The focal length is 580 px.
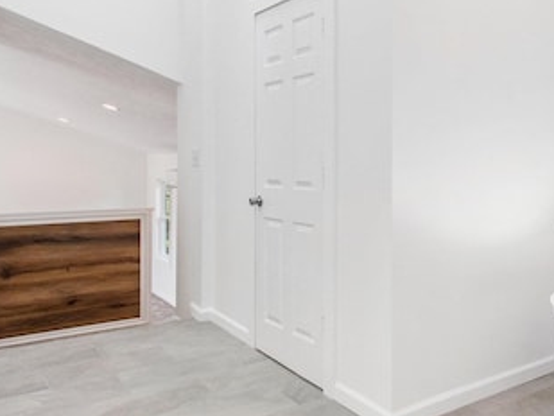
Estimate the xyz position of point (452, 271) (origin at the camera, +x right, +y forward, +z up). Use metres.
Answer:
(0.81, 2.61, -0.29)

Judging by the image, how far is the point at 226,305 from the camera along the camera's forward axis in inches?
160

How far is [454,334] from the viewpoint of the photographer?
2635mm

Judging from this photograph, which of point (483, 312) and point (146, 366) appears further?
point (146, 366)

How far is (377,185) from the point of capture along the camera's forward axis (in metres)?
2.48

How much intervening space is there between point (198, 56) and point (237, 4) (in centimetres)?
59

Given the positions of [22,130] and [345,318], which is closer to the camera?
[345,318]

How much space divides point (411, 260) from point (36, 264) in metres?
3.02

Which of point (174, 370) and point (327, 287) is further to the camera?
point (174, 370)

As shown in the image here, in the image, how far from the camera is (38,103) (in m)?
7.39

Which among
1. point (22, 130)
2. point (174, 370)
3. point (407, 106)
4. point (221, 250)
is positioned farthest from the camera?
point (22, 130)

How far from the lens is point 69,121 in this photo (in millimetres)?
8064

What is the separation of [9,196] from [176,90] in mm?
4849

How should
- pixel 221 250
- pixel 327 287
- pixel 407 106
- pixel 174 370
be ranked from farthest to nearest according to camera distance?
1. pixel 221 250
2. pixel 174 370
3. pixel 327 287
4. pixel 407 106

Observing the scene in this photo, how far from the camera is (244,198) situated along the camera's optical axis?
12.2 ft

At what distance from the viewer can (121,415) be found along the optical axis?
290 centimetres

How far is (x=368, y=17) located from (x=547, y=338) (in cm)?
195

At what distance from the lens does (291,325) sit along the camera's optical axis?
10.6 feet

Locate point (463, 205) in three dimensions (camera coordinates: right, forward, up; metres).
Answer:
(0.87, 2.62, 0.01)

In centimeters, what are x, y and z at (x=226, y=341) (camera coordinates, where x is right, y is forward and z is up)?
(-28, 383, -82)

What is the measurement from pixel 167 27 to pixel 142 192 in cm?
506

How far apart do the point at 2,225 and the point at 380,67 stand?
3.07m

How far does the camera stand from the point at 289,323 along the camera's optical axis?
10.6 feet
